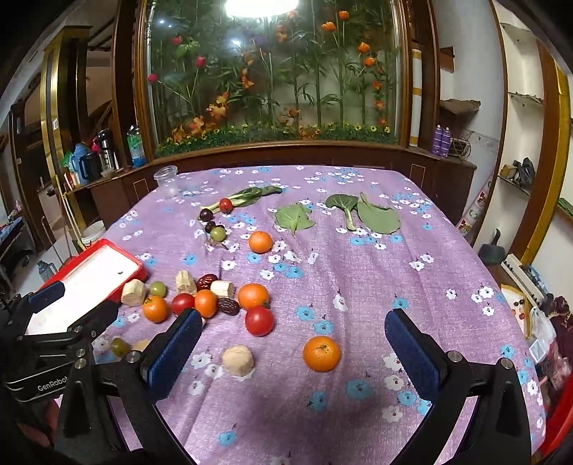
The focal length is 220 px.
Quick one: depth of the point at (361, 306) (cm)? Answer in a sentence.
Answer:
The point at (361, 306) sits 25.6 centimetres from the camera.
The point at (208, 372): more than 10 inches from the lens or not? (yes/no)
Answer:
no
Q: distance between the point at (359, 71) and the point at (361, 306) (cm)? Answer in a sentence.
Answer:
The direct distance between the point at (359, 71) and the point at (361, 306) works out to 149.2 centimetres.
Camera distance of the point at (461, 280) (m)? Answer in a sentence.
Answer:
The estimated depth of the point at (461, 280) from the camera is 0.272 metres.
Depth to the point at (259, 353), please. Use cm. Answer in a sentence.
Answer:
Along the camera's viewing axis, the point at (259, 353) is 20.9 centimetres out.
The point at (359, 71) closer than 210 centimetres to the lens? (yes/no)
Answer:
yes
